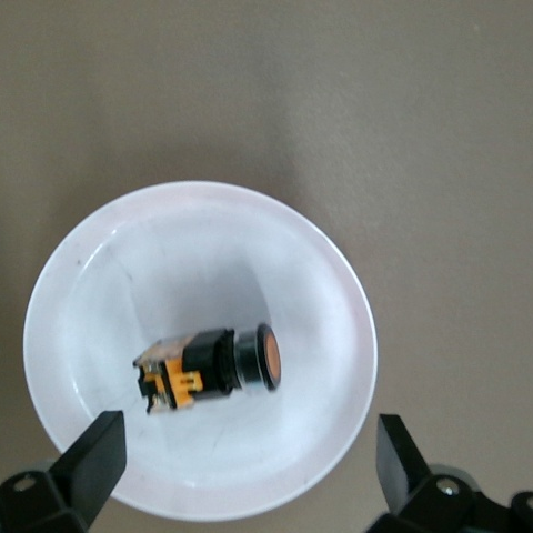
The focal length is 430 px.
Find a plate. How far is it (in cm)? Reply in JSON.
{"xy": [193, 222], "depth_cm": 23.0}
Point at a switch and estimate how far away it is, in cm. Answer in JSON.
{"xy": [209, 366], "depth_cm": 20.6}
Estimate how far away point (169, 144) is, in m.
0.230
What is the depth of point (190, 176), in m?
0.232
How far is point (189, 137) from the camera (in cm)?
22.9
